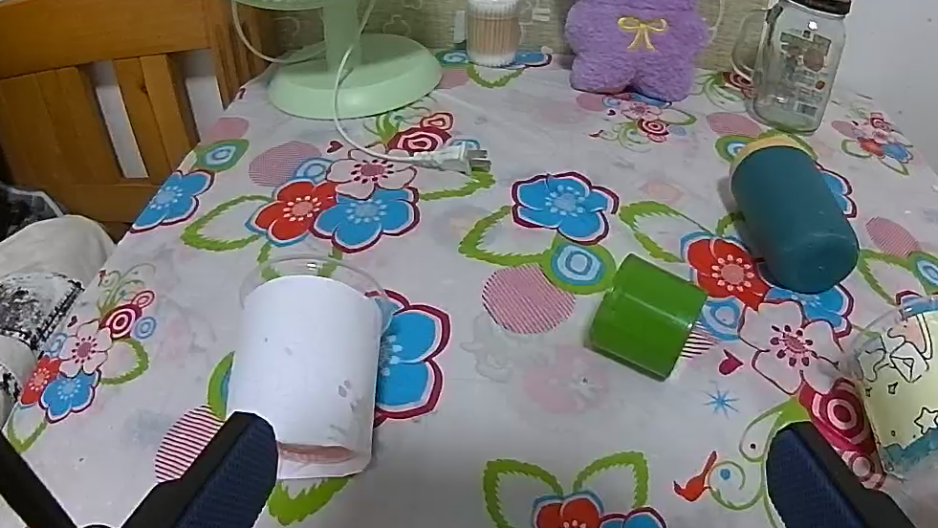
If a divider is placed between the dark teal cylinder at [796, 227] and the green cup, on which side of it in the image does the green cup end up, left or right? left
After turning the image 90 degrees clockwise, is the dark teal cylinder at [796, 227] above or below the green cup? below
